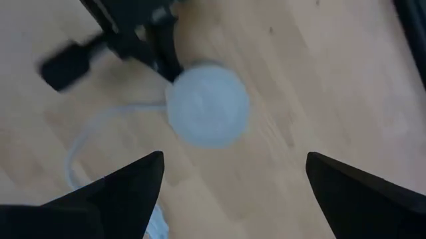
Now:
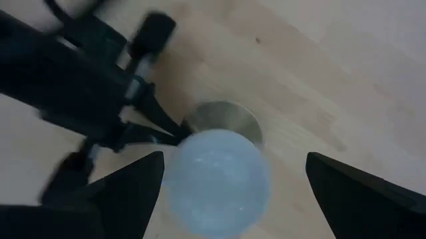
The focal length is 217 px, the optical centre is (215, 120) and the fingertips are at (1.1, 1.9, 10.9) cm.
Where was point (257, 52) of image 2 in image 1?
[266, 40]
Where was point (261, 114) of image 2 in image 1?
[246, 92]
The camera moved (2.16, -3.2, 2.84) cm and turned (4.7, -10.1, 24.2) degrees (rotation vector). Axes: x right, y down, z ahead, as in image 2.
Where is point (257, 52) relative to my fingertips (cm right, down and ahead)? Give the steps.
In image 1: (266, 40)
Lens distortion: small
Corrected for the turn = (266, 40) rotated by (-4.7, 10.1, -24.2) degrees = (270, 34)
Parallax in y = 34 - 52 = -18 px
Pixels from centre = 34 - 120 = -86 px
Depth = (focal length * move down - pixels from centre * move ahead) / parallax = (217 * (-3.2) - (-86) * 2.84) / (-18) = (-694.4 - (-244.24)) / (-18) = -450.16 / (-18) = 25.0 cm
Right of the camera: about 5.0 cm
Down from the camera: about -7.9 cm
From the fingertips = (right, down, depth) - fingertips = (5.0, -7.9, 25.0) - (1.1, 1.9, 10.9) = (3.9, -9.8, 14.1) cm
Between the fingers? no
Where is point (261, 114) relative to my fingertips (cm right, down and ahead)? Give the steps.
In image 1: (246, 92)
Lens distortion: small
Corrected for the turn = (246, 92) rotated by (-4.7, 10.1, -24.2) degrees = (274, 90)
Parallax in y = 90 - 114 = -24 px
Pixels from centre = 90 - 120 = -30 px
Depth = (focal length * move down - pixels from centre * move ahead) / parallax = (217 * (-3.2) - (-30) * 2.84) / (-24) = (-694.4 - (-85.2)) / (-24) = -609.2 / (-24) = 25.4 cm
Right of the camera = (x - centre x) * depth / focal length = (261 - 215) * 25.4 / 217 = 5.4 cm
Down from the camera = (y - centre y) * depth / focal length = (114 - 120) * 25.4 / 217 = -0.7 cm
From the fingertips = (right, down, depth) - fingertips = (5.4, -0.7, 25.4) - (1.1, 1.9, 10.9) = (4.3, -2.6, 14.5) cm
Between the fingers? no
